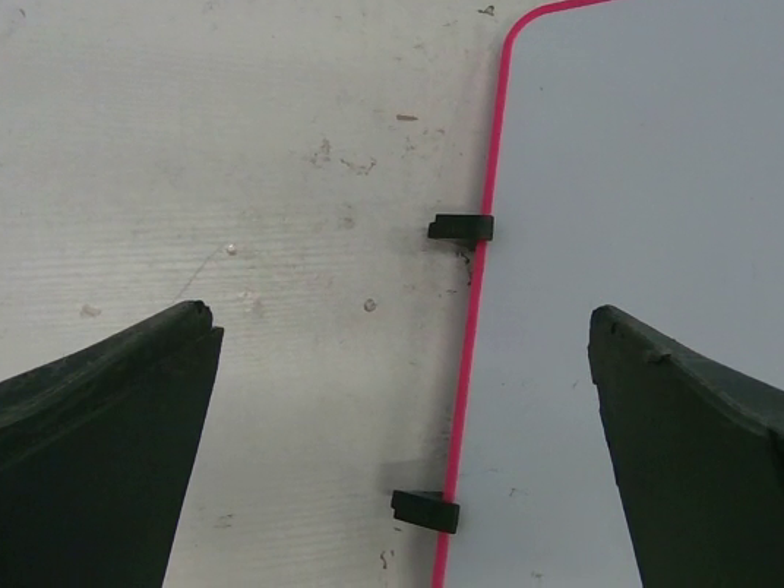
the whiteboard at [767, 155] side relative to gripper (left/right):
right
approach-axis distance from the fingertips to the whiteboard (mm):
124
